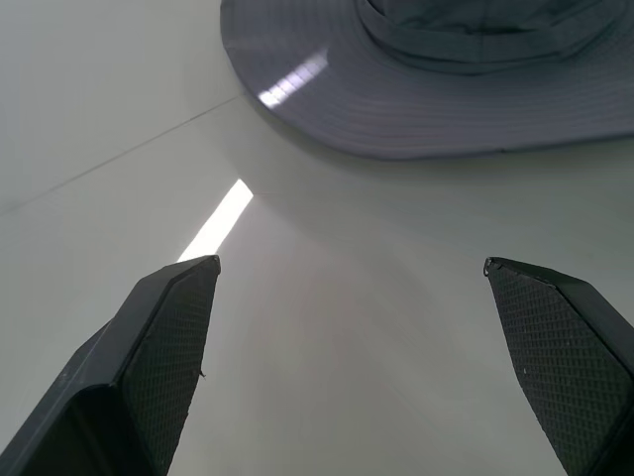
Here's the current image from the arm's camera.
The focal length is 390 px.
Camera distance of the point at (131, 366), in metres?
The point at (131, 366) sits about 0.058m away.

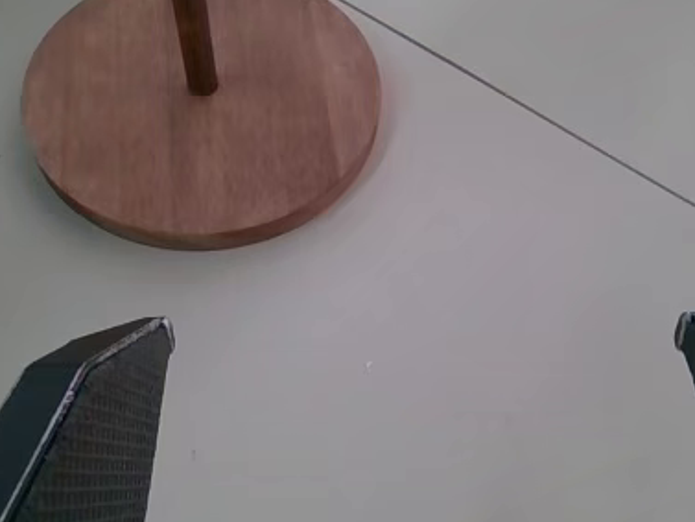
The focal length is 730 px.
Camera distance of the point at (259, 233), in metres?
The point at (259, 233) sits about 0.264m away.

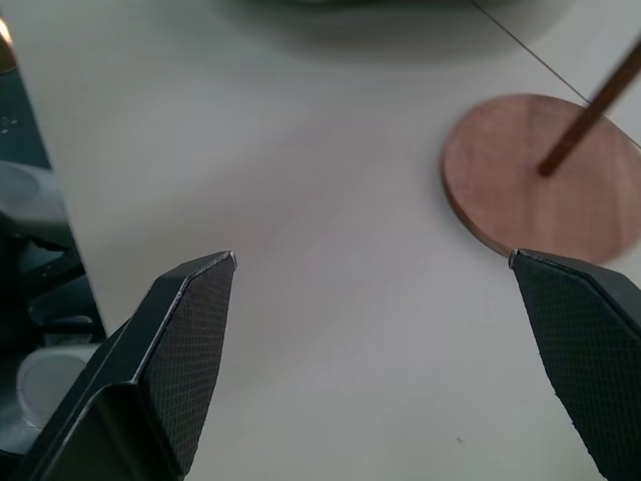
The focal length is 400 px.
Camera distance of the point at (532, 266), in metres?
The point at (532, 266) sits about 0.093m away.

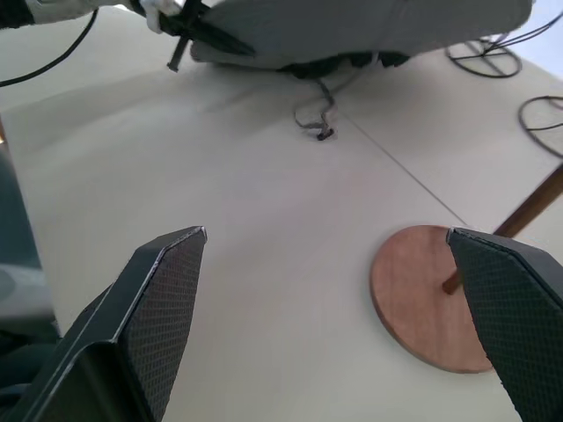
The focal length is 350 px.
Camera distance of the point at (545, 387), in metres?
The point at (545, 387) sits about 0.065m away.

